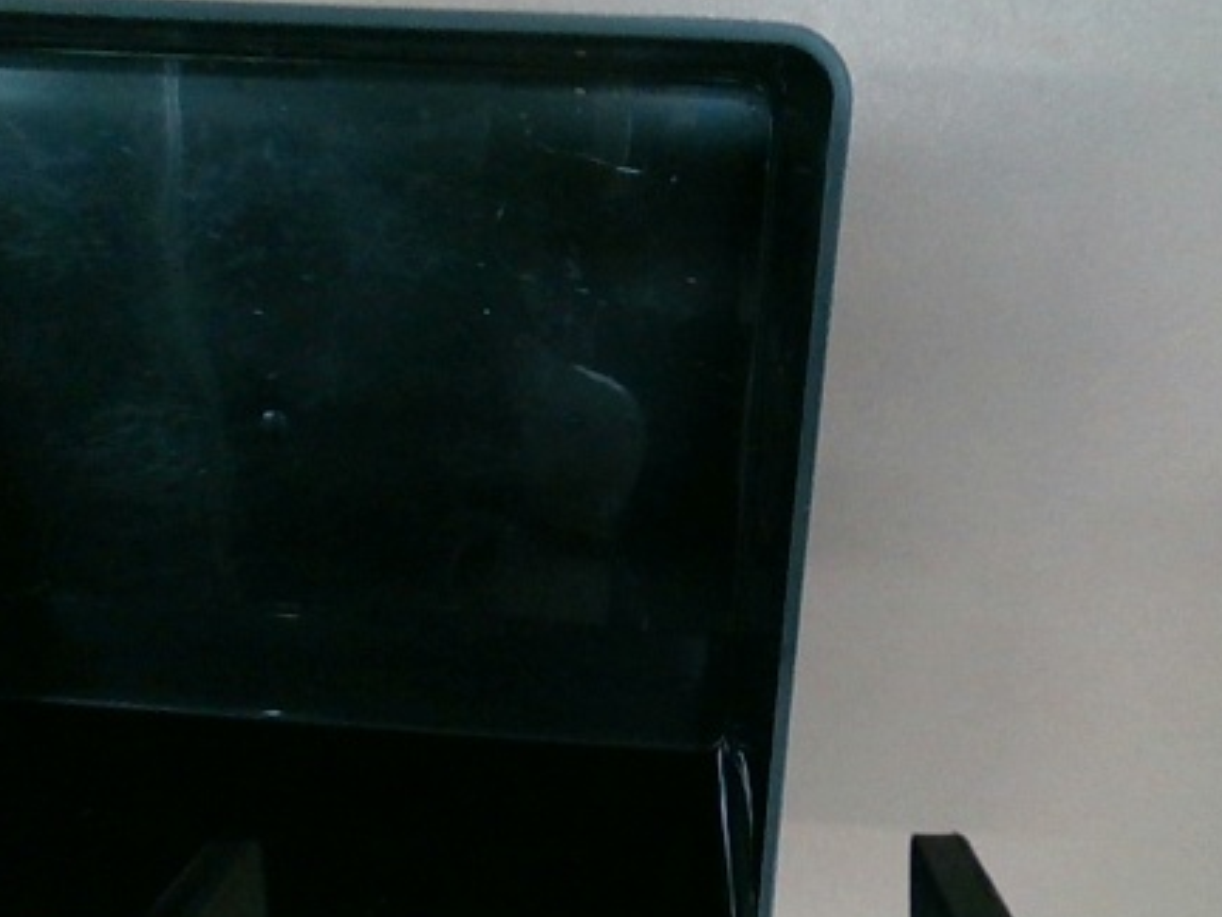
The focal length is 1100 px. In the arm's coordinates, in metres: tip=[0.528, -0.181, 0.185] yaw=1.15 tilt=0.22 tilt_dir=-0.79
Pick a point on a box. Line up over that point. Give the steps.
Box: pixel (287, 406)
Going straight down, the gripper lands at: (670, 444)
Offset right in the image ≈ -0.124 m
Offset up in the image ≈ 0.012 m
Image right, in the arm's axes = (cos(yaw), sin(yaw)) = (cos(1.15), sin(1.15)) = (0.408, 0.913)
Image up, in the arm's axes = (-sin(yaw), cos(yaw)) = (-0.913, 0.408)
Move = offset right × image right + offset up × image up = -0.124 × (0.408, 0.913) + 0.012 × (-0.913, 0.408) = (-0.062, -0.108) m
Goal = tip + move = (0.528, -0.181) + (-0.062, -0.108) = (0.466, -0.289) m
Distance to move = √((-0.062)² + (-0.108)²) = 0.125 m
Lined up already (within 0.02 m)? 0.125 ≥ 0.02, so no
